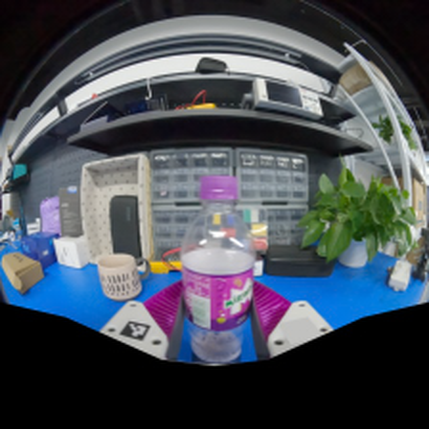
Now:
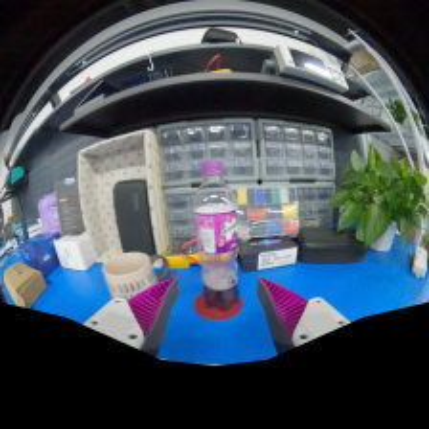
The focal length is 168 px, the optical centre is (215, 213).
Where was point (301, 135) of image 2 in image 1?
[276, 161]
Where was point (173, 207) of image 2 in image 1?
[159, 222]
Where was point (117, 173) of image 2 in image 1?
[114, 188]
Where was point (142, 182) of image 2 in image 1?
[134, 198]
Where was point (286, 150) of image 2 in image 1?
[260, 175]
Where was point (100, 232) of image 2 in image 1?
[96, 237]
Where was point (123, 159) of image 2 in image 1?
[120, 177]
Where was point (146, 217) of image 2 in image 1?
[135, 227]
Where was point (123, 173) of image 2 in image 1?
[119, 188]
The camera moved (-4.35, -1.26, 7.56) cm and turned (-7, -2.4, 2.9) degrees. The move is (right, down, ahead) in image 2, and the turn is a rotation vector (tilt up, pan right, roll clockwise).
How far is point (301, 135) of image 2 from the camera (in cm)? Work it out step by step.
Same point in image 1: (276, 161)
Lens distortion: too large to triangulate
Depth by eye ~ 41.9 cm
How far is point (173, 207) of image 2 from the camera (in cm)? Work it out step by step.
Same point in image 1: (159, 222)
Lens distortion: small
Without the rotation = (159, 222) rotated by (7, 2.4, -2.9) degrees = (167, 204)
Parallax in x = 167 - 173 = -6 px, too small to triangulate
Depth by eye ~ 46.7 cm
